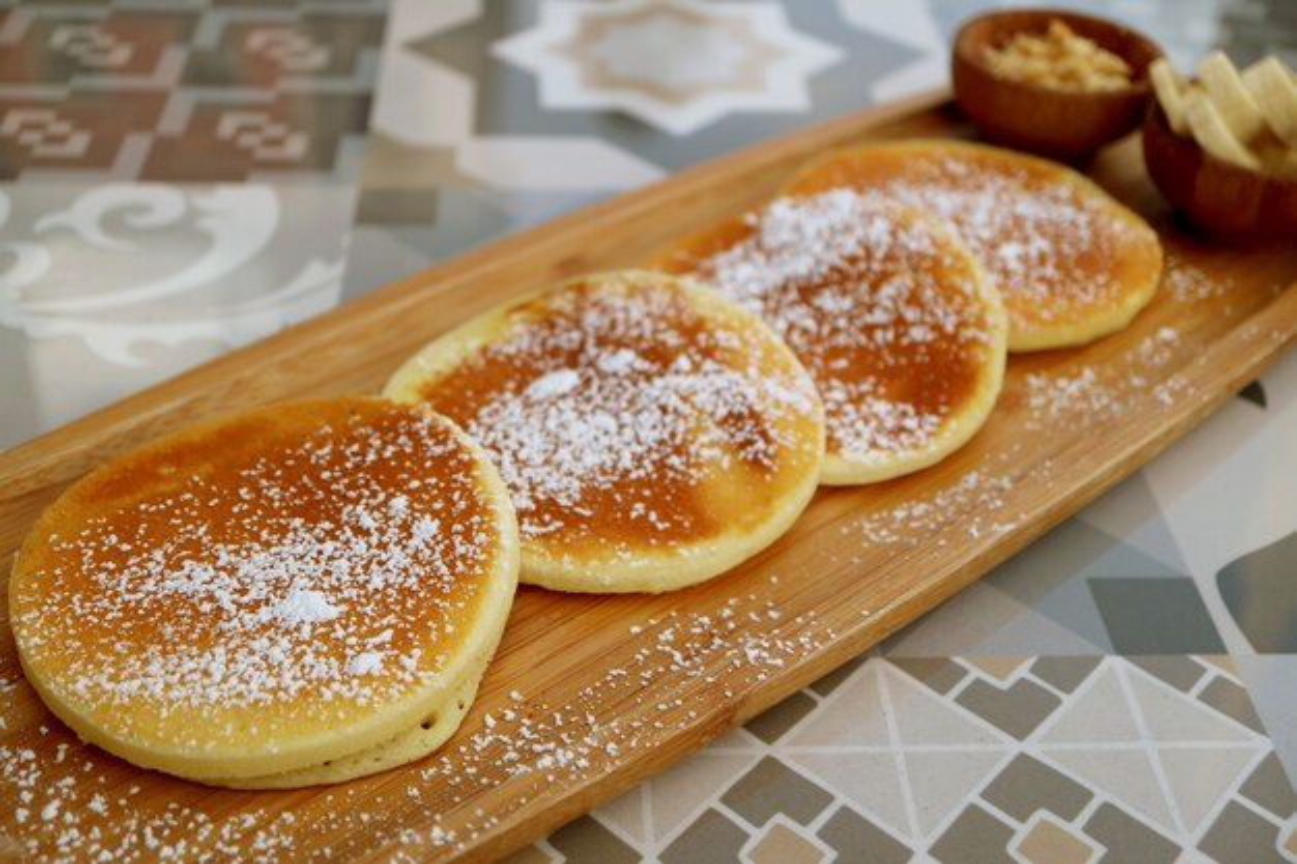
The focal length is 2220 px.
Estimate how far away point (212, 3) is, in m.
0.786
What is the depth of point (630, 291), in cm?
57.9
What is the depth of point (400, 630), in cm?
48.4
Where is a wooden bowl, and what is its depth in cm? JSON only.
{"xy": [1041, 102], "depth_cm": 64.9}
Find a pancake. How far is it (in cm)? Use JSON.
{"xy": [270, 589], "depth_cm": 49.2}
